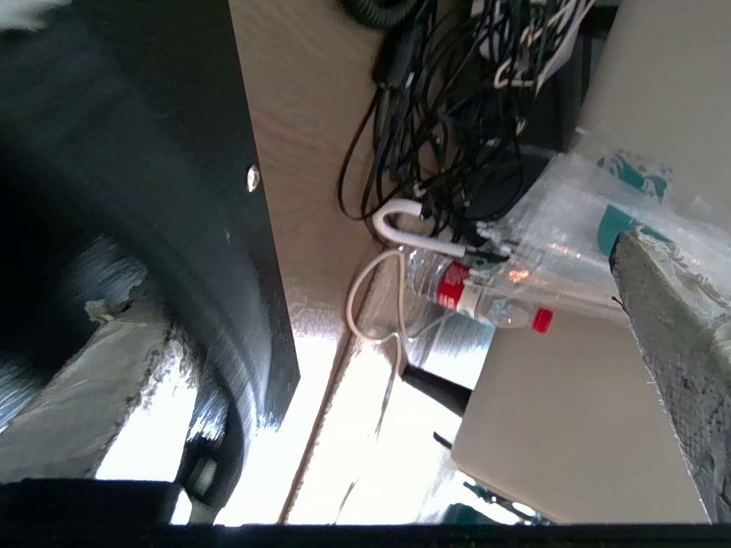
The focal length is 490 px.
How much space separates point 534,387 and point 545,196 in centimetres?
29.7

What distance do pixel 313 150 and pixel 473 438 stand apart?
490 mm

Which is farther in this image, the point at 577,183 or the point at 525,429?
the point at 525,429

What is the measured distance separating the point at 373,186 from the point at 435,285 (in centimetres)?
20.1

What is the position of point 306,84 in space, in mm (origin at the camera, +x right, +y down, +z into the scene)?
(-46, -150, 392)

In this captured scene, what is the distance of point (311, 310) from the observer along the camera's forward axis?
52.6 centimetres

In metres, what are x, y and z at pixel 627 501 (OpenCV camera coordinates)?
(0.332, 0.289, 0.607)

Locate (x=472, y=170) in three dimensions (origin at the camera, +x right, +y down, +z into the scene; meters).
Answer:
(0.134, -0.130, 0.612)

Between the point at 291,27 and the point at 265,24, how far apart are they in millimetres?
28

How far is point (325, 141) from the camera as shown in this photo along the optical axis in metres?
0.440

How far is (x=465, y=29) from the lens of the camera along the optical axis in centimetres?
52.8

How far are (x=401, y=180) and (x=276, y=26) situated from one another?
248 mm

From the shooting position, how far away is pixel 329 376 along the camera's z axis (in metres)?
0.618

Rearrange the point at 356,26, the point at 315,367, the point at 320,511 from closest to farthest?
the point at 356,26 < the point at 315,367 < the point at 320,511

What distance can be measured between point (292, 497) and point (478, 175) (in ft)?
1.580

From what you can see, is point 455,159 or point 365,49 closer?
point 365,49

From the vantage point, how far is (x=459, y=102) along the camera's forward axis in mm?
586

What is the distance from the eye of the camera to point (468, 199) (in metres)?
0.577

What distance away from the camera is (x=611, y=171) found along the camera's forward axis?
1.728 ft

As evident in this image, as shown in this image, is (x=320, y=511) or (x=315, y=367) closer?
(x=315, y=367)

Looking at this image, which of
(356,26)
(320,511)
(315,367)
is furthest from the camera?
(320,511)

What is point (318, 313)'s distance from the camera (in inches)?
21.33

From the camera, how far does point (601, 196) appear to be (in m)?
0.504
